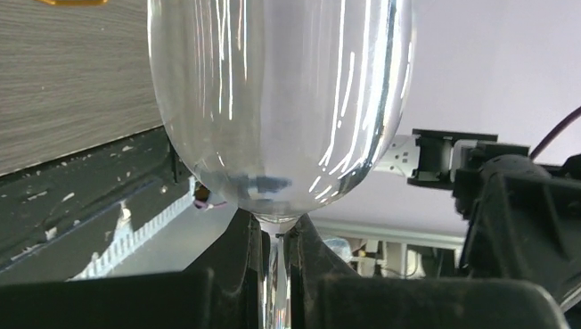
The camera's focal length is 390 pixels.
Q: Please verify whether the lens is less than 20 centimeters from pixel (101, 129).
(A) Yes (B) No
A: (B) No
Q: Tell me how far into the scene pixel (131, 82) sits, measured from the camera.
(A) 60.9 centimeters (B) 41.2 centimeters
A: (B) 41.2 centimeters
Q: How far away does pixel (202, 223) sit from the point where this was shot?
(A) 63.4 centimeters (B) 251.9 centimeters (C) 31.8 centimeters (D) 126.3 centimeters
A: (A) 63.4 centimeters
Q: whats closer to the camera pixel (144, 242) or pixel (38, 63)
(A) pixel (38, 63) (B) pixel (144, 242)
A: (A) pixel (38, 63)
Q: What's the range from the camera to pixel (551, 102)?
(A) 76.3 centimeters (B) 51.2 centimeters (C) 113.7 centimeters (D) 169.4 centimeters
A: (A) 76.3 centimeters
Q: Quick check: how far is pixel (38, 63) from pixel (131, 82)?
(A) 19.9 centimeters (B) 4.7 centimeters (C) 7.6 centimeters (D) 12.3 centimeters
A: (D) 12.3 centimeters
